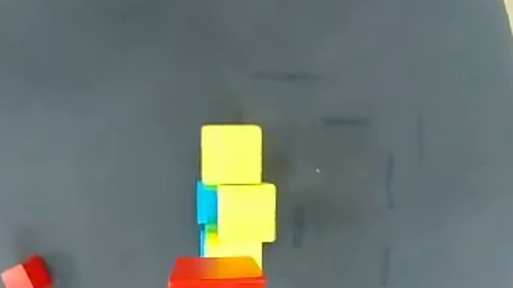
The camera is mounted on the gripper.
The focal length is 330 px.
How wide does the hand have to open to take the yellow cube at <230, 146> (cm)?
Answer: ~3.0 cm
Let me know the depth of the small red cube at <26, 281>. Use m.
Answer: ~0.223 m
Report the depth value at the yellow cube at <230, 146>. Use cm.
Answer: ~16.4 cm
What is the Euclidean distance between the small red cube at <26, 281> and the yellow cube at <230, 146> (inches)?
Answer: ~8.1 in
